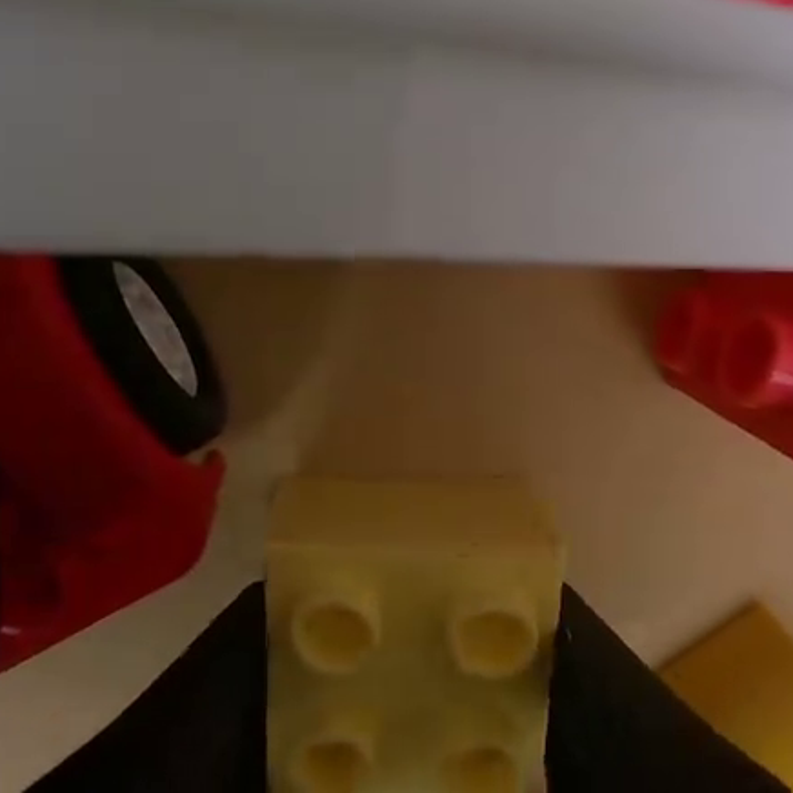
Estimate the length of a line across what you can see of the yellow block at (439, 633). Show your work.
True size ≈ 3.2 cm
Opposite edges: (268, 633), (555, 633)
Size in pixels = 555 − 268 = 287 px
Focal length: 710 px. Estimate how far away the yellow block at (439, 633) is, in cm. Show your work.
Depth = focal length × true size ÷ size in pixels = 710 × 3.2 ÷ 287 = 7.9 cm
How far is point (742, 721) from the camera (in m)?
0.089
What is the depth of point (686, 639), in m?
0.101
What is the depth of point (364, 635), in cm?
7.8
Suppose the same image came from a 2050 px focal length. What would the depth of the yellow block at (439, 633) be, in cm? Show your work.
Depth = focal length × true size ÷ size in pixels = 2050 × 3.2 ÷ 287 = 22.9 cm
